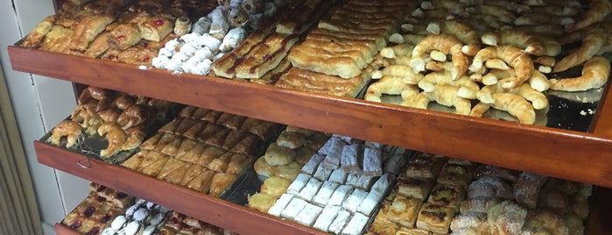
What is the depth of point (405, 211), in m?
1.719
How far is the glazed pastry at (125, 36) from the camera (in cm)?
212.9
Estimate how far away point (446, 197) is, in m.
1.743
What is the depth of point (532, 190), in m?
1.660
